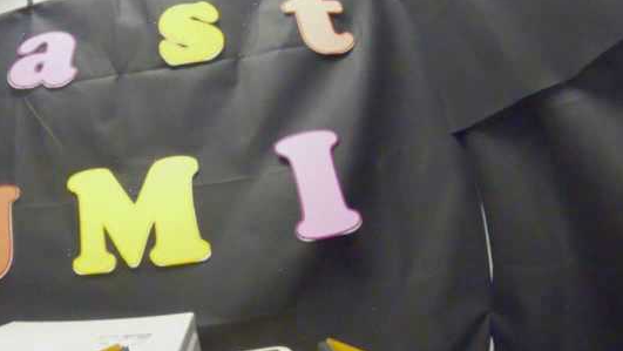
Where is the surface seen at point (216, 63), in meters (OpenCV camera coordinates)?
(-0.264, -0.378, 1.049)

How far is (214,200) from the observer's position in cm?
93.0

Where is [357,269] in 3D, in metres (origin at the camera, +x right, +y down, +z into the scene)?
(0.126, 0.267, 0.942)

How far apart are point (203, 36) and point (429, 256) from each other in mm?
977

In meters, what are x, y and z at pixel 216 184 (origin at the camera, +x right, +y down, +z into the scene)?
(-0.243, 0.027, 0.946)

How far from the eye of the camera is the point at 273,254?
910 mm

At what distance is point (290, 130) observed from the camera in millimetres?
1030

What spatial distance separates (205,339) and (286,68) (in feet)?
2.854

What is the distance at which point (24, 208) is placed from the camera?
78.6 centimetres

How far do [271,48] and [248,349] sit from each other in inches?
37.83

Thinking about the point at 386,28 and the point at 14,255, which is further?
the point at 386,28

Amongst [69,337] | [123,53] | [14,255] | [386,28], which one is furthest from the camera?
[386,28]

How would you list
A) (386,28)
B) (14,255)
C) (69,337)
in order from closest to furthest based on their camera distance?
(69,337) < (14,255) < (386,28)

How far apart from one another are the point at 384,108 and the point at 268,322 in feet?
2.424

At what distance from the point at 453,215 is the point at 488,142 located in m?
0.242

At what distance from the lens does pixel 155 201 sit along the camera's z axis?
89.0 cm

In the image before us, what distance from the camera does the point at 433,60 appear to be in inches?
44.44

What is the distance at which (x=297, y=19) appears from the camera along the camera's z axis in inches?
45.31

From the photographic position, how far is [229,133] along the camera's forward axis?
0.998m

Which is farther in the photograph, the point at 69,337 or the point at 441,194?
the point at 441,194

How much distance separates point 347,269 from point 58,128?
90.9 centimetres

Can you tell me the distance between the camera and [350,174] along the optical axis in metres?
1.002

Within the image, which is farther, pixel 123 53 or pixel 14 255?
pixel 123 53
